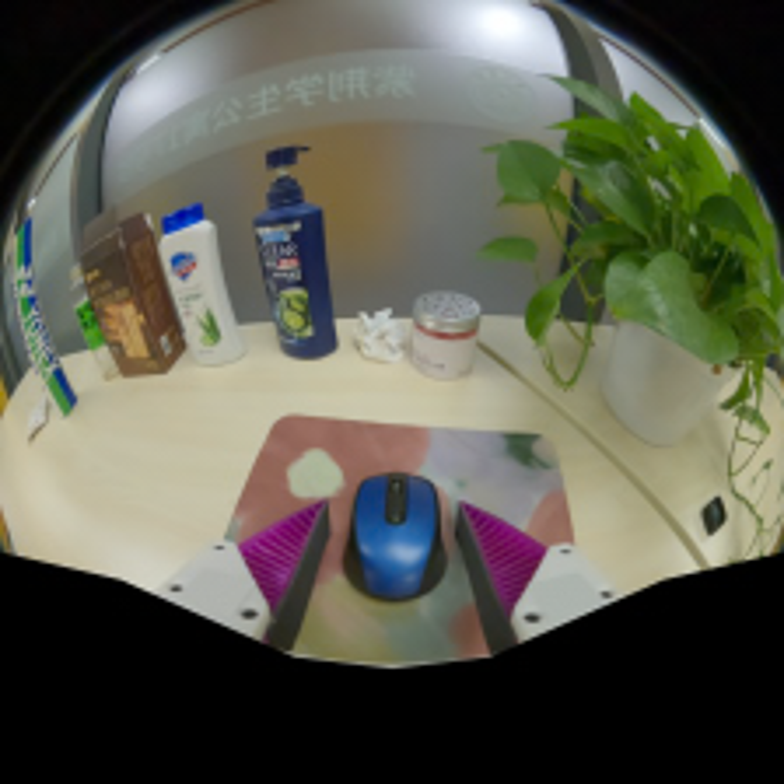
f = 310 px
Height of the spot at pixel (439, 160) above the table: 8.7in
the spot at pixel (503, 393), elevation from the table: 0.0in
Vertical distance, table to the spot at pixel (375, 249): 2.9in
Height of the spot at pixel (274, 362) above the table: 0.0in
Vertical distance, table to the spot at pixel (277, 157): 9.1in
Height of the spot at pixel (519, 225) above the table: 5.1in
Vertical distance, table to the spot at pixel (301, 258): 4.8in
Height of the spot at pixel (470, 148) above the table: 9.8in
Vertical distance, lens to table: 8.1in
